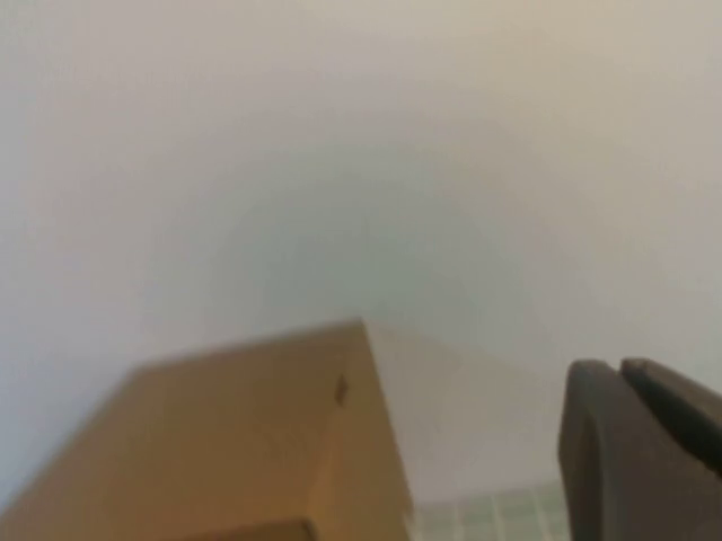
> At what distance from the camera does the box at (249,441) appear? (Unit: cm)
That's 54.4 centimetres.
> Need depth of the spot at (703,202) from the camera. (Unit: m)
About 0.650 metres from the camera.
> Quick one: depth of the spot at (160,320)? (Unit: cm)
The spot at (160,320) sits about 75.4 centimetres away.
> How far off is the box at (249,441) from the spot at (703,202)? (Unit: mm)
Close to 472 millimetres.
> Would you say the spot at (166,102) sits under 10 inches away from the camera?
No.
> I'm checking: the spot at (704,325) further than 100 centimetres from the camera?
No.
